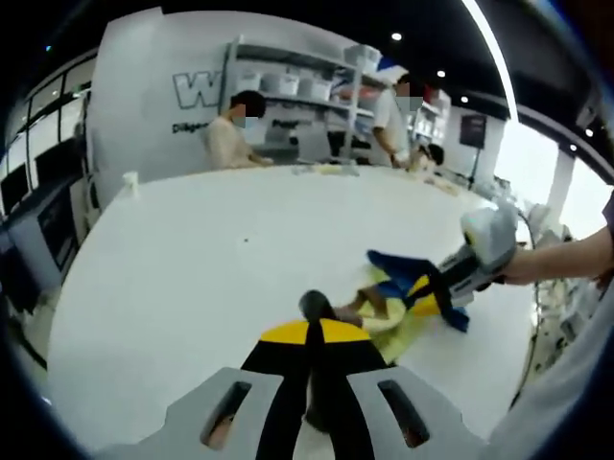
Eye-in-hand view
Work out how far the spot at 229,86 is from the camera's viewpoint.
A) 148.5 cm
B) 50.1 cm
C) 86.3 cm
A
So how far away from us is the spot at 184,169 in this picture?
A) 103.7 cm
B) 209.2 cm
B
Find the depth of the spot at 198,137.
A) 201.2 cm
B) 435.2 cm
A
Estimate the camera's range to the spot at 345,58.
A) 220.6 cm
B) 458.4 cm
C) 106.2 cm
A
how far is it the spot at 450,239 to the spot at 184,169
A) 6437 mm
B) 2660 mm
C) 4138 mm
B
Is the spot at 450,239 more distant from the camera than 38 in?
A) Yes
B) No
B
